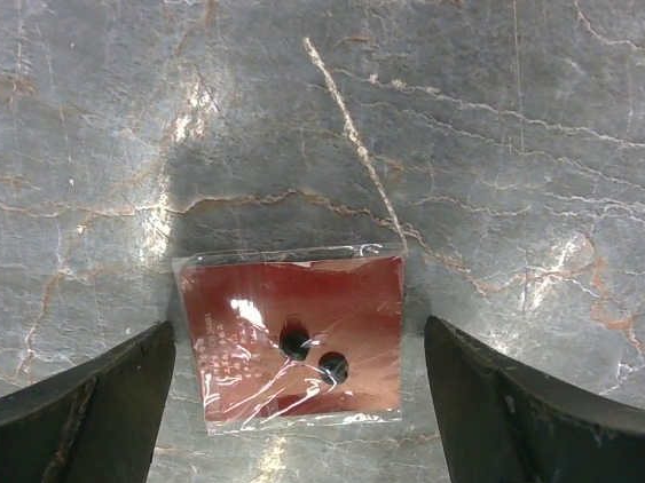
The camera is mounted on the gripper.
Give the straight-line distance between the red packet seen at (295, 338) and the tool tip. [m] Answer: About 0.003 meters
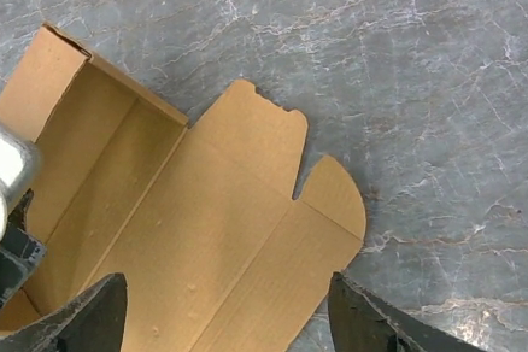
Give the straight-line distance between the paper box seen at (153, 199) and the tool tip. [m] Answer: About 0.185 meters
